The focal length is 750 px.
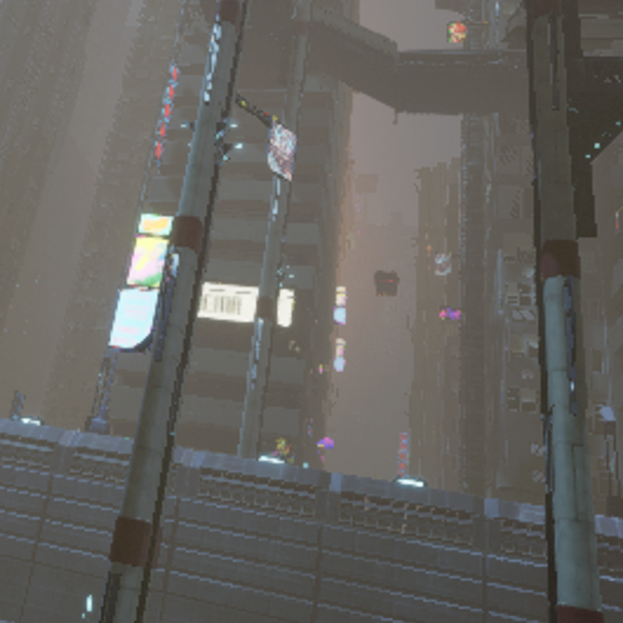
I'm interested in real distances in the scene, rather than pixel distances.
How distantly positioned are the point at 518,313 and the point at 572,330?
2583 centimetres

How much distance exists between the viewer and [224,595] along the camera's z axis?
106ft

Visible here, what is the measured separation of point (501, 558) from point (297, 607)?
7897mm

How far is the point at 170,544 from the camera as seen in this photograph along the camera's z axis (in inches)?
1307

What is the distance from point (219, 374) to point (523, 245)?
19631 millimetres

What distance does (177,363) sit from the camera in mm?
22860

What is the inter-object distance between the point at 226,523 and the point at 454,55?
2943 centimetres

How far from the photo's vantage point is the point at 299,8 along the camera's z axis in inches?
1777

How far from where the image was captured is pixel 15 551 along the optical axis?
3321 centimetres

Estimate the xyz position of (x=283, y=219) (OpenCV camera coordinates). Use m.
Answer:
(-1.71, -5.12, 40.95)

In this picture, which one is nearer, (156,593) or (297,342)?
(156,593)

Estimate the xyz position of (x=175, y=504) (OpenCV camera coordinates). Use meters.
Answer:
(-6.09, 7.99, 33.47)

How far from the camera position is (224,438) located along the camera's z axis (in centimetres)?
4734

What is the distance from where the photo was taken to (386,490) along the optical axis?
34.0 m

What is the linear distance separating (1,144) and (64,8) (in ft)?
66.6

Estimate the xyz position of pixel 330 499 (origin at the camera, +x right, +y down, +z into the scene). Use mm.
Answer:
(367, 7407, 33663)

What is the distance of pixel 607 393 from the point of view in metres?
46.7

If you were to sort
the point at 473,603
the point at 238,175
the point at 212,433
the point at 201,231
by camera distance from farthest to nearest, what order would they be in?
the point at 238,175
the point at 212,433
the point at 473,603
the point at 201,231

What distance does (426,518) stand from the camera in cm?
3356

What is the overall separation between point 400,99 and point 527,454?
21.7 m

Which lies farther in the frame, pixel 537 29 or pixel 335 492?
pixel 335 492

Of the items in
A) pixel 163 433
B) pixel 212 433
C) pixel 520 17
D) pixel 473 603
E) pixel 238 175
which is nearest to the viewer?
pixel 163 433

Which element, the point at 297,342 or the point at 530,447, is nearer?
the point at 530,447
